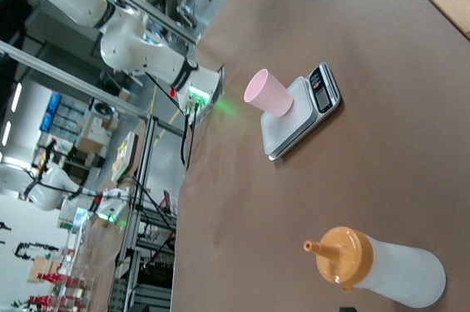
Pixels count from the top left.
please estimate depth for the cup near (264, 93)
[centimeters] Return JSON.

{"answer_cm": 63.6}

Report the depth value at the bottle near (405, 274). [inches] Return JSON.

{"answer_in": 12.8}

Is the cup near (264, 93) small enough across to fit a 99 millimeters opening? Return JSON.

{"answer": true}

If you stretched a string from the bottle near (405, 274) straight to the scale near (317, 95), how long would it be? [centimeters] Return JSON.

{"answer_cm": 43.7}

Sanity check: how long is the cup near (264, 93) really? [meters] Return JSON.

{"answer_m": 0.105}

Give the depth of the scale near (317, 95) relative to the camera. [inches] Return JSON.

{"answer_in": 25.8}

